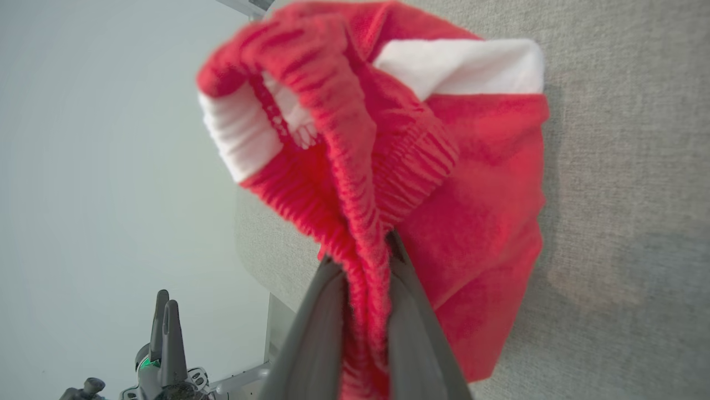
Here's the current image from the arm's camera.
- Guess how far point (x=193, y=311) is from the lens. Tell me briefly.
- Point (x=193, y=311) sits 86.8 centimeters from the camera.
- Depth of point (x=195, y=58) from the viewer? Tell me briefly.
- The depth of point (x=195, y=58) is 77.1 centimeters.
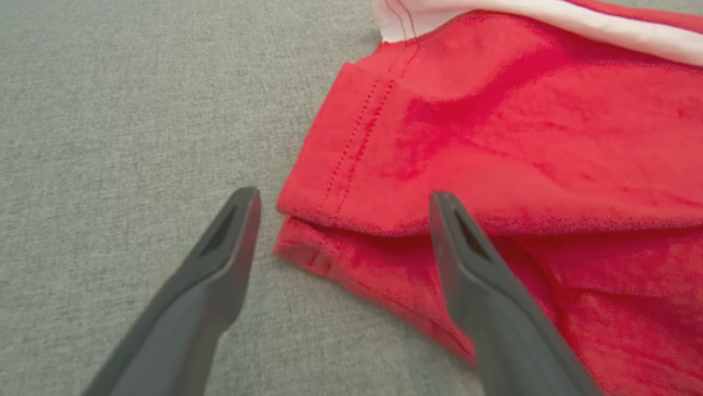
- Guess how far point (x=467, y=164) is from the lens. Tell me briefly.
- Point (x=467, y=164) sits 13.7 centimeters from the camera.
- Depth of point (x=635, y=322) from the viewer? Tell me briefly.
- The depth of point (x=635, y=322) is 11.1 centimeters.
